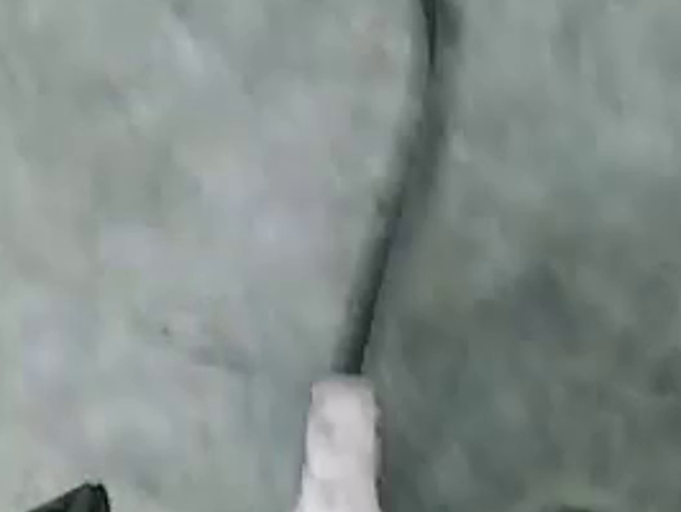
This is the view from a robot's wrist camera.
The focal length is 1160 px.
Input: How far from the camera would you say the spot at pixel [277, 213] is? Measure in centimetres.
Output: Its depth is about 17.5 cm.
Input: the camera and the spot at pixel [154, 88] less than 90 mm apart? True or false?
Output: false
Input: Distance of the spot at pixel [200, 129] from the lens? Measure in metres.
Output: Its depth is about 0.183 m.
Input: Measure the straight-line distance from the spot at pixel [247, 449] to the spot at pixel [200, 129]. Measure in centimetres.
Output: Close to 5.1 cm.
